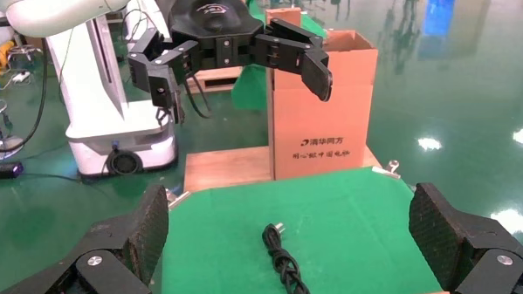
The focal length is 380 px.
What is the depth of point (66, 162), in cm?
243.6
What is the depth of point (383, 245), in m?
0.784
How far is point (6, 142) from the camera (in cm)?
264.8
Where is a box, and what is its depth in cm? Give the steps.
Pixel: (317, 128)
Edge pixels: (268, 106), (370, 103)
Size in the image = √((370 − 268)² + (106 − 103)²) = 102 px
Physical size ≈ 40.0 cm
Depth = focal length × physical size ÷ size in the image = 380 × 40.0 ÷ 102 = 149.0 cm
